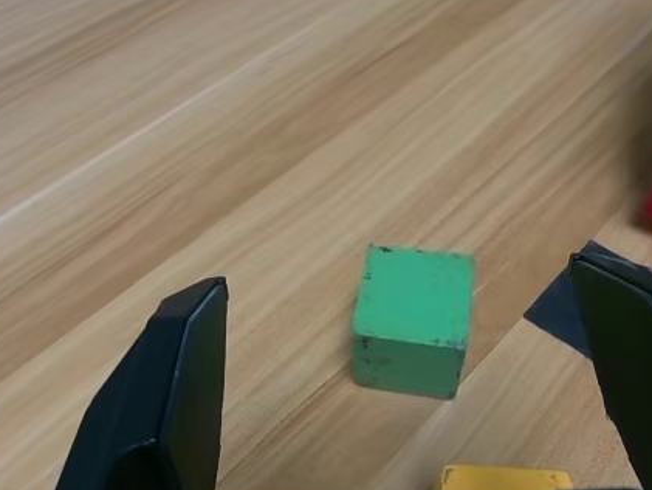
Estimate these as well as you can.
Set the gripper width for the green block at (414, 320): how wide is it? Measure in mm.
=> 41
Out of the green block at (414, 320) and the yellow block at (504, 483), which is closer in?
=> yellow block
